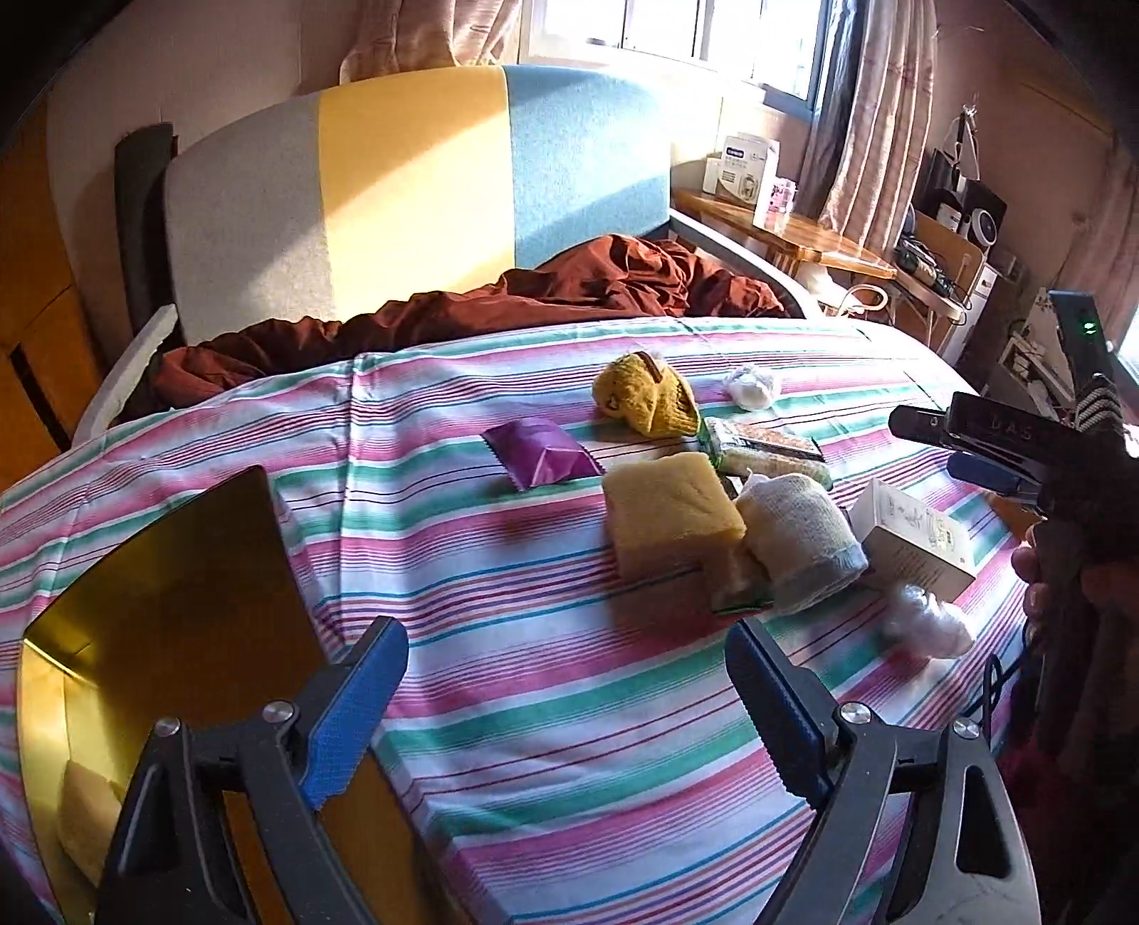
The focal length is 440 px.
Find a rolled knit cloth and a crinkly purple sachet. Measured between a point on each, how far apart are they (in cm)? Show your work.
Rolled knit cloth: at (796, 540), depth ≈ 19.7 cm
Crinkly purple sachet: at (540, 455), depth ≈ 25.0 cm
Offset across the image ≈ 13.8 cm
Depth offset = 25.0 − 19.7 = 5.3 cm
Total distance = √(offset across the image² + depth offset²) = √(13.8² + 5.3²) = 14.8 cm
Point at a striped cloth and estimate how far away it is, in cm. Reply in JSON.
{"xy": [569, 711], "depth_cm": 18.7}
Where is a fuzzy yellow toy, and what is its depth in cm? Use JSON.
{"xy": [644, 395], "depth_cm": 29.2}
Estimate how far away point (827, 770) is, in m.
0.057
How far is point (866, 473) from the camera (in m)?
0.320
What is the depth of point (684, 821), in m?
0.152
